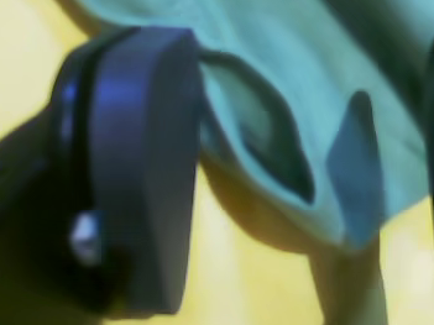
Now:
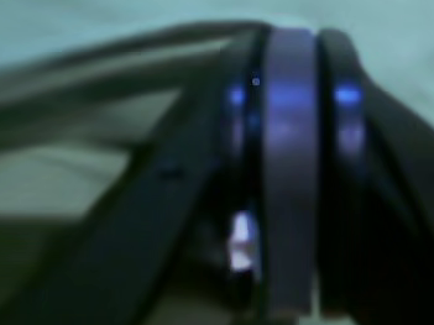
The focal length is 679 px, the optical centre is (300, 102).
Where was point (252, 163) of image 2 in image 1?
on the gripper
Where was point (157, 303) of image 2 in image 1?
on the gripper
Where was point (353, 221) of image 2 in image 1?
on the gripper
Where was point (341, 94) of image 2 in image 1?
on the gripper
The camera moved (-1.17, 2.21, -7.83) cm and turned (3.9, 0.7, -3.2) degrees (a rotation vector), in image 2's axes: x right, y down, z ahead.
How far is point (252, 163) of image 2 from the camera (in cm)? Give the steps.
Same point in image 1: it moves with the camera, so can't triangulate
Depth ≈ 9.6 cm
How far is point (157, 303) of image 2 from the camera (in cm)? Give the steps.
Same point in image 1: it moves with the camera, so can't triangulate
Depth ≈ 6.6 cm
